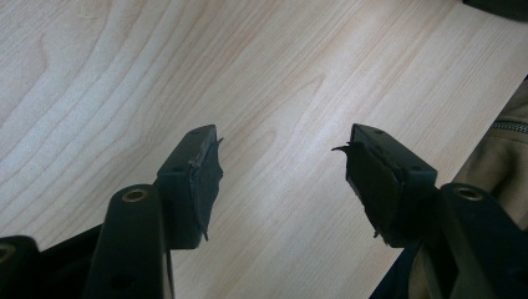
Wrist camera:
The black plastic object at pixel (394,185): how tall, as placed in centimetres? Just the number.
9.4

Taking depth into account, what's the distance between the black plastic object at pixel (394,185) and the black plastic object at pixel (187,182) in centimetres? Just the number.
7.0

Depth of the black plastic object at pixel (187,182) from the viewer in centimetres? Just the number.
9.0

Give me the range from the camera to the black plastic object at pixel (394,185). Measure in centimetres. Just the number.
9.2

